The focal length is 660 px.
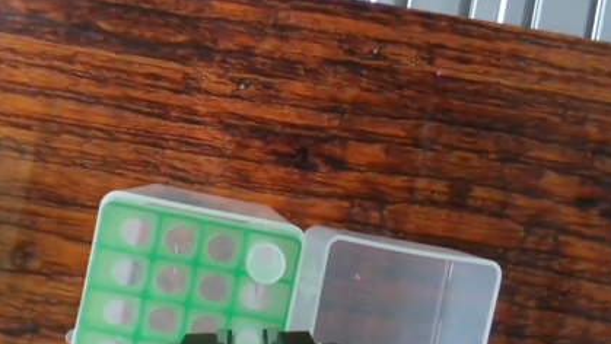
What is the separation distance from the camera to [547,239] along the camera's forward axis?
42.6 centimetres

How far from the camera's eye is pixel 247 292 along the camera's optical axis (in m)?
0.269

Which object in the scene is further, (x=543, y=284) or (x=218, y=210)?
(x=543, y=284)

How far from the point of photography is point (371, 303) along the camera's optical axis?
1.315 feet

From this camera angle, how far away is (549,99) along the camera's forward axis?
42.3 centimetres

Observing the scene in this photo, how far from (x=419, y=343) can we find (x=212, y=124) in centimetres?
18.1

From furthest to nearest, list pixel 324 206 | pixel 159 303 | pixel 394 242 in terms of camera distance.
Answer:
pixel 324 206 → pixel 394 242 → pixel 159 303

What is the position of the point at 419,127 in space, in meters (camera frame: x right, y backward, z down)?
(0.070, -0.414, -0.028)

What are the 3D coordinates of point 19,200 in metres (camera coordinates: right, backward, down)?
(-0.173, -0.389, 0.017)

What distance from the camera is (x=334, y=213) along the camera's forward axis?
16.16 inches

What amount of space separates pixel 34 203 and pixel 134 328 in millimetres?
162

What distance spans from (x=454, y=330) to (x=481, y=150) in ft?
0.364

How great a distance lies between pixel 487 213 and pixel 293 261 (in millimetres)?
194

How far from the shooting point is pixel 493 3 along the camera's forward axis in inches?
16.54

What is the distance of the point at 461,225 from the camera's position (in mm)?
420

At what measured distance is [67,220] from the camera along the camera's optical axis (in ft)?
1.289

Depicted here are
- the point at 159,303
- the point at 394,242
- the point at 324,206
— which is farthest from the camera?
the point at 324,206

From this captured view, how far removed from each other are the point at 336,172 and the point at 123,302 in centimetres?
17.9

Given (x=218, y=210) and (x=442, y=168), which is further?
(x=442, y=168)

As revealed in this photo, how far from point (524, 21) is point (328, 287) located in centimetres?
20.6

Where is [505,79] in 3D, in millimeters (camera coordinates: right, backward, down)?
(124, -419, -58)

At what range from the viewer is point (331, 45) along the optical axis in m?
0.407
